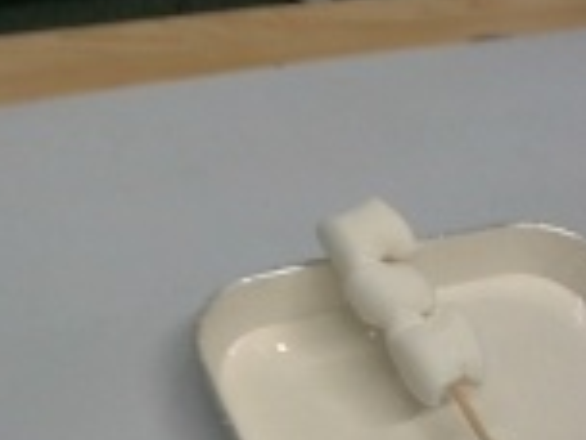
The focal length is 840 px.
Work out how far the tray located at <287, 418> is from the camera's viewpoint. (Unit: cm) Answer: 23.5 centimeters.
how far away is the marshmallow skewer located at <433, 353> from the camera in this shot
(Unit: cm) Answer: About 23.8 centimeters.
Would the point at <190, 391> be more than 50 centimeters from the camera in this shot? Answer: no
How far is the point at <479, 384> from me, looking through this camera? (Unit: cm) Answer: The depth is 25.1 centimeters.
